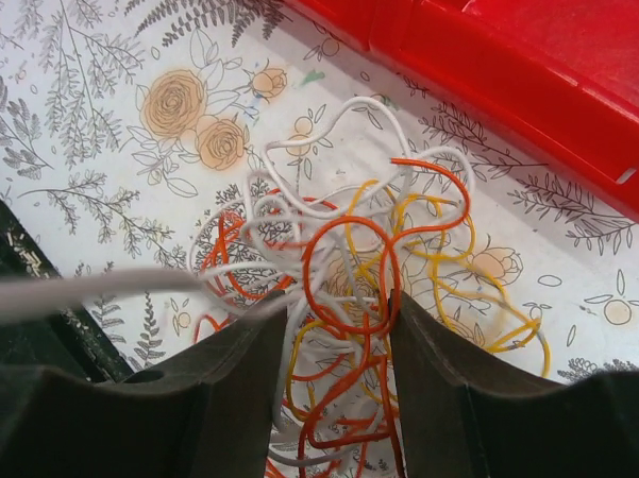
Input: How far does the hand have to reach forward to get level with the red tray @ [570, 71]? I need it in centimetres. Number only.
Output: 4
Input: For alignment with the red tray @ [570, 71], what lateral step should the arm take? I need it in centimetres. Number only. Positive means left.
Output: -7
